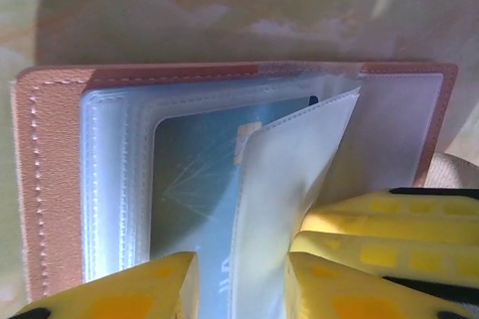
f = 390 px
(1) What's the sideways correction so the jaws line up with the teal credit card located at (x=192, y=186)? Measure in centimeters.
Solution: Left: 1.2 cm.
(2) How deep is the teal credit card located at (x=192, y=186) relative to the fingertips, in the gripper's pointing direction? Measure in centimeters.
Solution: Approximately 0.8 cm.
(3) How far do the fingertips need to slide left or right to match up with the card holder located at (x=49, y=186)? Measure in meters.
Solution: Left: 0.045 m.
